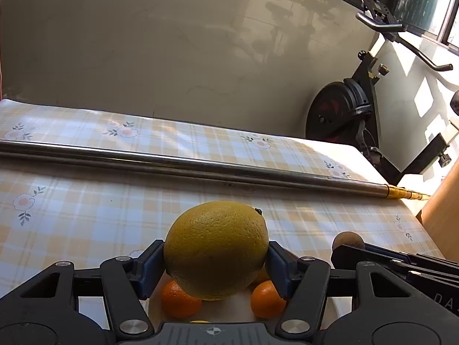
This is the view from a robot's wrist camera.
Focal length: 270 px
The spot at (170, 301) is 2.1 centimetres above the table.
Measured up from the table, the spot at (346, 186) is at 2.1 centimetres.
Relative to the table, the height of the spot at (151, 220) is 0.0 centimetres.
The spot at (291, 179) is 2.1 centimetres above the table.
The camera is 25.3 centimetres above the table.
